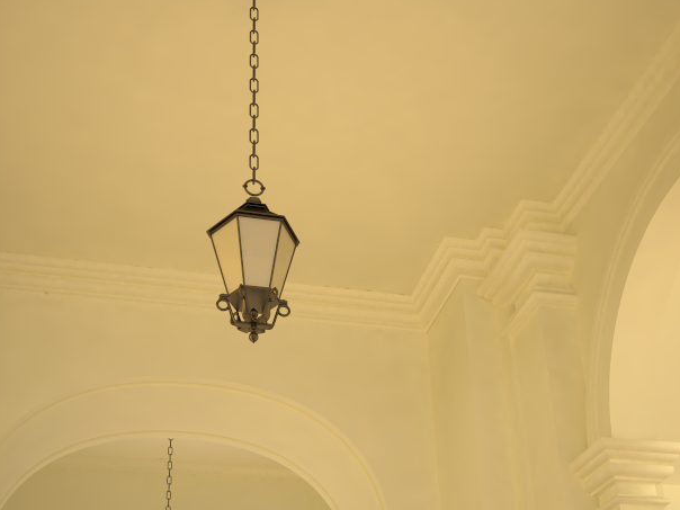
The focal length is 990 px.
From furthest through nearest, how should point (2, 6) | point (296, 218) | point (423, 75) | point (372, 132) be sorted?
point (296, 218), point (372, 132), point (423, 75), point (2, 6)

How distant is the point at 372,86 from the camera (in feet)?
24.1

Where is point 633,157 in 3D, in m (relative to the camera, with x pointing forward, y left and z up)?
(7.47, -2.17, 0.71)

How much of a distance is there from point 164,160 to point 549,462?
3.77 m

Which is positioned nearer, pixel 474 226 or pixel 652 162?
pixel 652 162

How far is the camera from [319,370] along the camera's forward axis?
9.21m

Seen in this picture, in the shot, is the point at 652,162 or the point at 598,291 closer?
the point at 652,162

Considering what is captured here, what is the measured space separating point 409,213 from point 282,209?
42.3 inches

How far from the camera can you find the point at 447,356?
9.03 metres

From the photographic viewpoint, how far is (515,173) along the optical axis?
322 inches

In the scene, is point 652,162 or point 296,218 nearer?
point 652,162

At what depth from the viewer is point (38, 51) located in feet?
23.0

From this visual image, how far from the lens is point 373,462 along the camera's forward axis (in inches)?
347

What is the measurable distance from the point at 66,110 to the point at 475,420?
3.94 meters

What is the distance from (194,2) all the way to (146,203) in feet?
7.02

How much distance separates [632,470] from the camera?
6.84 meters

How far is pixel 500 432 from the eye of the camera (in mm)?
8133

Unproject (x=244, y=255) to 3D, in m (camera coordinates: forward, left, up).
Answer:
(5.24, 0.49, -0.01)

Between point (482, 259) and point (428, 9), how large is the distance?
9.18ft

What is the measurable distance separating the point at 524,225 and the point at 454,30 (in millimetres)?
2180

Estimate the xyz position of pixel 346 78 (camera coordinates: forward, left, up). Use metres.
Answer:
(7.27, -0.05, 1.20)

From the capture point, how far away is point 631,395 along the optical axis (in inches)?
280

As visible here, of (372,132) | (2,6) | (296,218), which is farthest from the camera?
(296,218)
